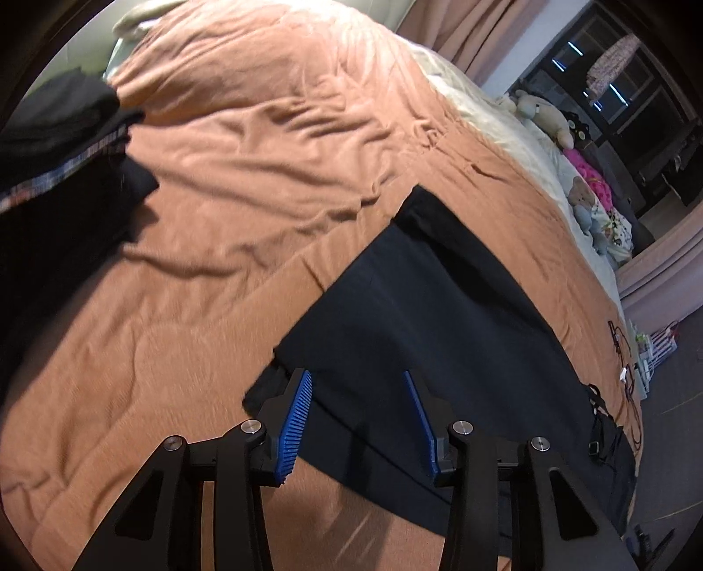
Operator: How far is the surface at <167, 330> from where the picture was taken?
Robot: approximately 13.5 cm
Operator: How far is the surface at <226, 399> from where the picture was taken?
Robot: approximately 13.5 cm
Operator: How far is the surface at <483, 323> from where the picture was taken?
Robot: approximately 23.9 cm
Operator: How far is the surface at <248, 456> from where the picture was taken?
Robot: approximately 6.2 cm
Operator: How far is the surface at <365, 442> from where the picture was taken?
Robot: approximately 15.1 cm
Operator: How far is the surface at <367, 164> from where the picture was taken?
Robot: approximately 27.7 cm
